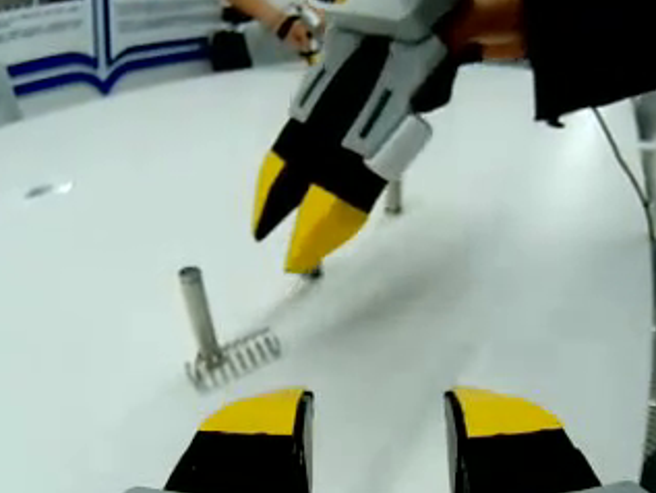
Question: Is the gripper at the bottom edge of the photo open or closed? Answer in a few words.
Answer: It is open

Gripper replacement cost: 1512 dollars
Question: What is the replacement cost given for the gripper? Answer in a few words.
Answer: 1512 dollars

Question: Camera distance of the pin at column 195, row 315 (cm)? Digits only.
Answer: 21.3

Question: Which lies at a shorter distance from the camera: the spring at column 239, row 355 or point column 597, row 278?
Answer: spring at column 239, row 355

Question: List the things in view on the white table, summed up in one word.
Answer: Hardware

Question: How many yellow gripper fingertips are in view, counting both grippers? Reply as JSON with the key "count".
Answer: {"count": 4}

